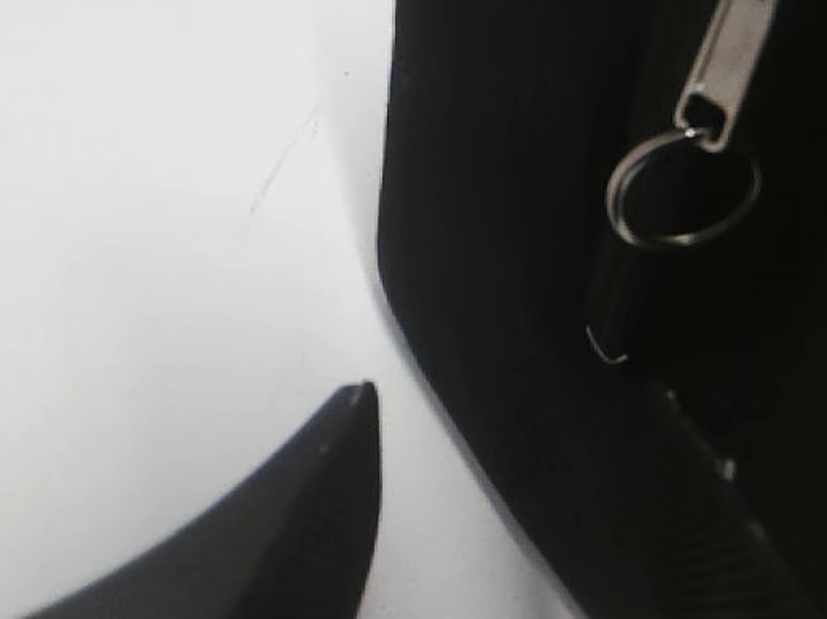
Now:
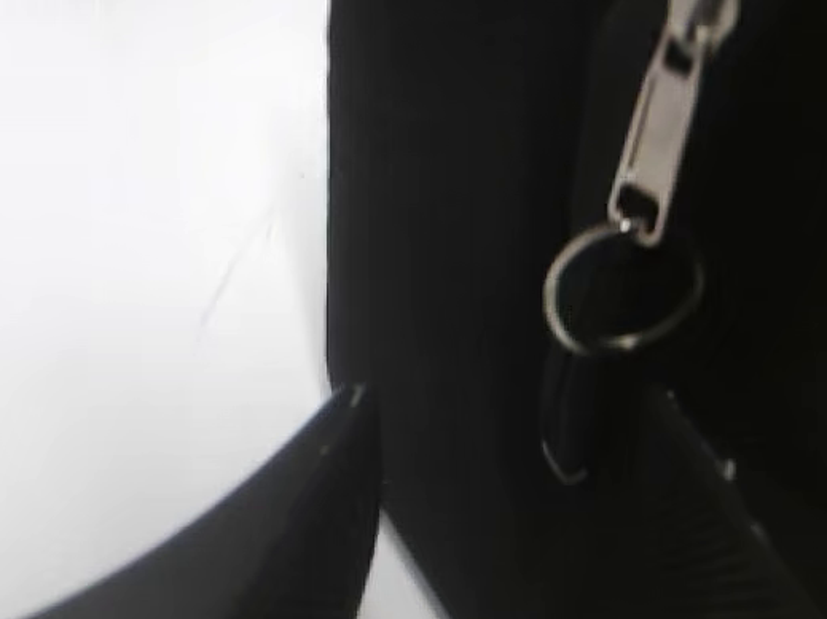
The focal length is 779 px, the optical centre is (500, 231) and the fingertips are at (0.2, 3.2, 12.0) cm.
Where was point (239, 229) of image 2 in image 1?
[287, 120]
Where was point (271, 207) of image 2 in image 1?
[317, 105]
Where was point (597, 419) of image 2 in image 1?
[645, 312]
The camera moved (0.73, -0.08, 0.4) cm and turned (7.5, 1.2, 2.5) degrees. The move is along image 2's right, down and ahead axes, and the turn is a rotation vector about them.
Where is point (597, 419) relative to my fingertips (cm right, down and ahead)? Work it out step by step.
Same point in image 1: (645, 312)
Lens distortion: small
With the camera's turn undone = (645, 312) rotated by (-7.5, -1.2, -2.5) degrees = (637, 410)
Parallax in x = 637 - 597 = 40 px
Pixels from centre = 637 - 500 = 137 px
Depth = (focal length * move right - pixels from centre * move ahead) / parallax = (779 * 0.73 - 137 * 0.4) / 40 = (568.67 - 54.8) / 40 = 513.87 / 40 = 12.8 cm
Right of the camera = (x - centre x) * depth / focal length = (597 - 500) * 12.8 / 779 = 1.6 cm
Down from the camera = (y - centre y) * depth / focal length = (419 - 231) * 12.8 / 779 = 3.1 cm
Offset = (right, down, depth) - fingertips = (1.6, 3.1, 12.8) - (0.2, 3.2, 12.0) = (1.4, -0.1, 0.8) cm
Between the fingers? maybe
